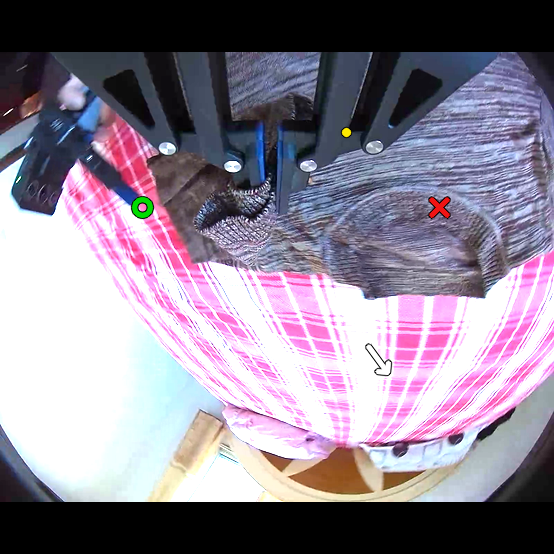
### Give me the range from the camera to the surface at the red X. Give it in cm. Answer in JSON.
{"result_cm": 13}

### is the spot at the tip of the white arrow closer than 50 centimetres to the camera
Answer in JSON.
{"result": true}

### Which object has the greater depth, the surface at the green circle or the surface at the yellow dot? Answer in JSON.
{"result": "surface at the green circle"}

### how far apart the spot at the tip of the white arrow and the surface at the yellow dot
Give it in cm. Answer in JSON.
{"result_cm": 35}

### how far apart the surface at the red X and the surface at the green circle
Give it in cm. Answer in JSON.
{"result_cm": 37}

